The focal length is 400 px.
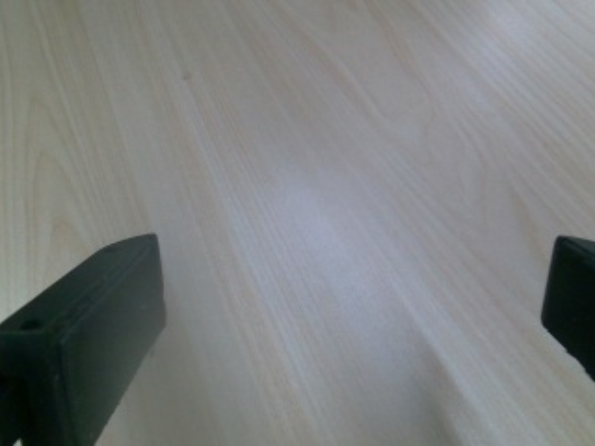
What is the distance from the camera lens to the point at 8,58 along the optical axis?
236 mm

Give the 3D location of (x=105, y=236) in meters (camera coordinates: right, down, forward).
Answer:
(-0.083, 0.006, 0.177)

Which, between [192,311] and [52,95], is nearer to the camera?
[192,311]

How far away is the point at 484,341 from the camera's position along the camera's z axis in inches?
5.76

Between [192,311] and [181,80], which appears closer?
[192,311]

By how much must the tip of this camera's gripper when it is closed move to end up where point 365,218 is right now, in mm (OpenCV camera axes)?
(16, -11, 62)

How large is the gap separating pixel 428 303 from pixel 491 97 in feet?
0.38

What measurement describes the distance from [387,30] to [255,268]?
0.16 meters

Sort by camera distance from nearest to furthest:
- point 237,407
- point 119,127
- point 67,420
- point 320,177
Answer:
1. point 67,420
2. point 237,407
3. point 320,177
4. point 119,127

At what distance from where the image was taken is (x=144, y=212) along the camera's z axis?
0.18 meters

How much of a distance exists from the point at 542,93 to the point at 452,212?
0.291 feet

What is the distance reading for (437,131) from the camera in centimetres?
19.2

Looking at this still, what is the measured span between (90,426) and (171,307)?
0.313ft

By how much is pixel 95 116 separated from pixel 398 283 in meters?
0.17

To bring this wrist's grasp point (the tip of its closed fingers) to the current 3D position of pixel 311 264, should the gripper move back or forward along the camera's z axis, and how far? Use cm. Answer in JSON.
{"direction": "forward", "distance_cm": 5.3}

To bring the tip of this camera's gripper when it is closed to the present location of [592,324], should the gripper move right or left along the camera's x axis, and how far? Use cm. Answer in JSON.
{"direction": "right", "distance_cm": 4.6}

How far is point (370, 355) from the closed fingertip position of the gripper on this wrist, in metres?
0.06

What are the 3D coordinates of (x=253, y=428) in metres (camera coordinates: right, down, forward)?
(-0.015, 0.071, 0.139)

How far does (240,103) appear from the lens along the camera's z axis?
0.685 feet

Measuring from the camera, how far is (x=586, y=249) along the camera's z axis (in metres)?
0.08

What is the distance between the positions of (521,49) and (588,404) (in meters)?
0.18

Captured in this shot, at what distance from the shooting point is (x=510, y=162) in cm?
18.2

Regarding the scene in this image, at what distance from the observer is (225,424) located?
0.458 ft

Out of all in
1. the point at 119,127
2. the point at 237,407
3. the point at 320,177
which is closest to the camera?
the point at 237,407

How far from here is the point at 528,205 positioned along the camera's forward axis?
171 millimetres

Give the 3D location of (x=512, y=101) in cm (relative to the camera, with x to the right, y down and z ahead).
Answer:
(10.9, -6.2, 19.9)

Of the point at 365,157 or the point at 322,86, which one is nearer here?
the point at 365,157
